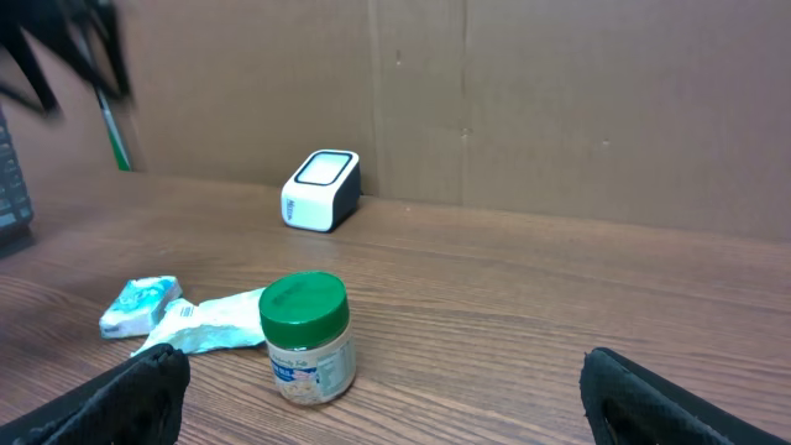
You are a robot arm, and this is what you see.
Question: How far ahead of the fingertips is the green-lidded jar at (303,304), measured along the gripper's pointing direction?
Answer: 16.8 cm ahead.

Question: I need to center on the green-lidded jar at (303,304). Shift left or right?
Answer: Easy: left.

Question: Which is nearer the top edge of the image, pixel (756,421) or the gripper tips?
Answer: The gripper tips are nearer the top of the image than pixel (756,421).

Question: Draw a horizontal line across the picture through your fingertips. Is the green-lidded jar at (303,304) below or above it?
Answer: In the picture, the green-lidded jar at (303,304) is above the fingertips.

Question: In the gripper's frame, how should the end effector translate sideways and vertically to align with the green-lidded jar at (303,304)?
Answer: You'd move 6.6 cm to the left and 10.6 cm down.

